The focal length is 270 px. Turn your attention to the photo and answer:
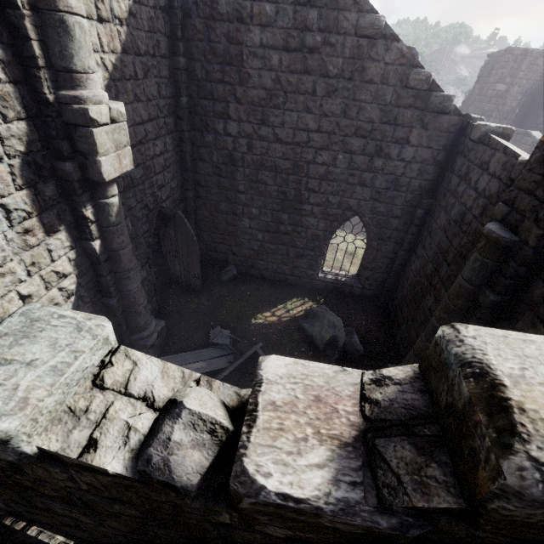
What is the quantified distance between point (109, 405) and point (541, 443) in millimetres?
2245

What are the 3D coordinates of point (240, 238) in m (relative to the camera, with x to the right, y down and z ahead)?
(-1.33, -1.40, 11.35)

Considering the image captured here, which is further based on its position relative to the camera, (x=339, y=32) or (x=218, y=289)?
(x=218, y=289)

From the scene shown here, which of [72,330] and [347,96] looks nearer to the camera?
[72,330]

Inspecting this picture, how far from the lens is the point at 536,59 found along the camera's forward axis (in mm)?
18719

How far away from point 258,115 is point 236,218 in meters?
3.75

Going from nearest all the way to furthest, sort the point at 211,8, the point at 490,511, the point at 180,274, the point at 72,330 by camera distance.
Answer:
1. the point at 490,511
2. the point at 72,330
3. the point at 211,8
4. the point at 180,274

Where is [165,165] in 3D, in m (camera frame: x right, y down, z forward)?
(-3.39, -3.39, 8.63)

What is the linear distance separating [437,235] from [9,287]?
10342 millimetres

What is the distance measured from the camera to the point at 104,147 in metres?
4.97

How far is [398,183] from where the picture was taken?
913 cm

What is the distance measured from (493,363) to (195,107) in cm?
1011

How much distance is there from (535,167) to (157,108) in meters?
8.83

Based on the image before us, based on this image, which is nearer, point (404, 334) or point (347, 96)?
point (347, 96)

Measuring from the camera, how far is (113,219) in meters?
5.98

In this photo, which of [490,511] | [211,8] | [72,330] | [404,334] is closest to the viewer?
[490,511]

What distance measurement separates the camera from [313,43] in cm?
748

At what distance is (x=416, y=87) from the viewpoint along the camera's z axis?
7.62m

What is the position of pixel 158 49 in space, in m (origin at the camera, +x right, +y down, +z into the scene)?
(-3.04, -5.96, 7.29)

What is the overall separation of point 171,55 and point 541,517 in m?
10.7

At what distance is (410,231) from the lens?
9.79 meters

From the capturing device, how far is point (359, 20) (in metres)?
7.07

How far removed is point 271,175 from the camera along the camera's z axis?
963 centimetres
